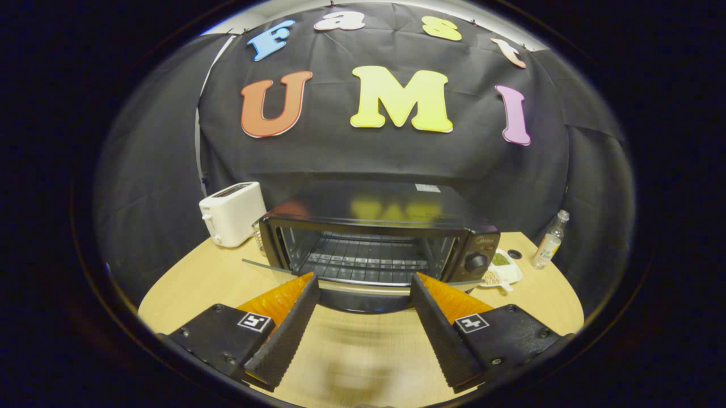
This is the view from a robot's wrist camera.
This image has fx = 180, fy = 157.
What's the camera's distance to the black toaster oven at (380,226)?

21.0 centimeters

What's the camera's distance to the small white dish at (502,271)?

32.5 centimeters

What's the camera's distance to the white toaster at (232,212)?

40.4 centimeters

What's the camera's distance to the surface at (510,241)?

46.1 centimeters

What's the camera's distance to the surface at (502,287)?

29.2 centimeters

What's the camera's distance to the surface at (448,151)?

56.5 centimeters

